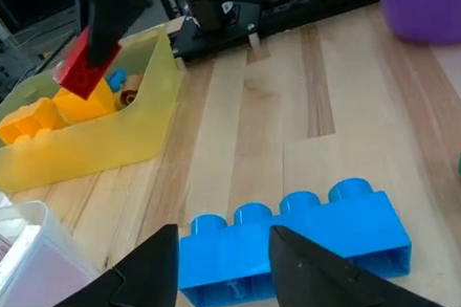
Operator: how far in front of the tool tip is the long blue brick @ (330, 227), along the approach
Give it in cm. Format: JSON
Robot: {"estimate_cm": 7.4}
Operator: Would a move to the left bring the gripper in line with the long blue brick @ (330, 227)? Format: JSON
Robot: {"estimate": false}
